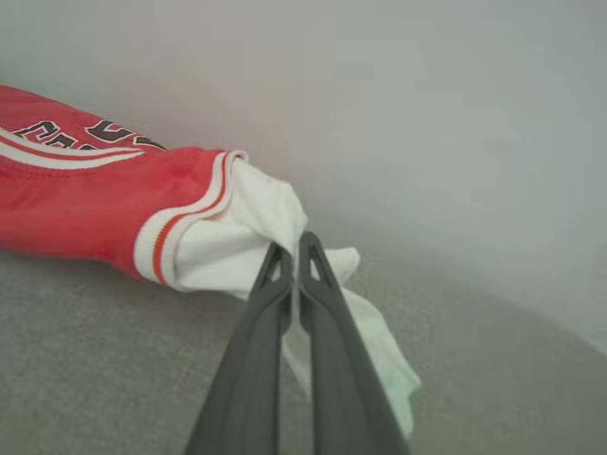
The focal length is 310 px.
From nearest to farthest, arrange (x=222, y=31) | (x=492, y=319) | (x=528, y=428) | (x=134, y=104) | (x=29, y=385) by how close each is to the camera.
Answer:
(x=29, y=385) < (x=528, y=428) < (x=492, y=319) < (x=222, y=31) < (x=134, y=104)

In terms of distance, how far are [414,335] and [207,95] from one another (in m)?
0.351

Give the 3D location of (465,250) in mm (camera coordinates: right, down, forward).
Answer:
(221, 31, 427)

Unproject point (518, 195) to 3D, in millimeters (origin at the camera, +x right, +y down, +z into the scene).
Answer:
(252, -38, 366)

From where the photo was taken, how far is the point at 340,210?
1.426 feet

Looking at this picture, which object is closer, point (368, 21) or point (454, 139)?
point (368, 21)

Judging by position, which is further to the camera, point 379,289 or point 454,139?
point 454,139

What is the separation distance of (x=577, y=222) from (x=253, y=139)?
409 mm

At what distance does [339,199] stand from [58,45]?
430 mm

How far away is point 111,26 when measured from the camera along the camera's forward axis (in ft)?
1.155

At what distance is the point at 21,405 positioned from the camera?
120mm

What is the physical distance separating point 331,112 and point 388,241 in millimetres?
199

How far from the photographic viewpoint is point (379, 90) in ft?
1.086

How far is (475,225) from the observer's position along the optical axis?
402 mm

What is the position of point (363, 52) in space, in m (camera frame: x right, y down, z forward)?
(0.062, -0.180, 0.313)

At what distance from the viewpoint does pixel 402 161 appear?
37.3 centimetres

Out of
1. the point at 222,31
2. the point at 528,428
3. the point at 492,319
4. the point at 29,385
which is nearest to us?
the point at 29,385

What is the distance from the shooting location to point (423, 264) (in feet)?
1.495

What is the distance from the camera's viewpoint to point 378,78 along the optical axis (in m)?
0.324

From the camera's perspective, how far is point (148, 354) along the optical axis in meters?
0.152

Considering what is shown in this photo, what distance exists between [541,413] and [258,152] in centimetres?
37.9

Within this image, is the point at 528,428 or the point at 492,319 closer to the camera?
the point at 528,428

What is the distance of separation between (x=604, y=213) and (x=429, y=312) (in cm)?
28.3
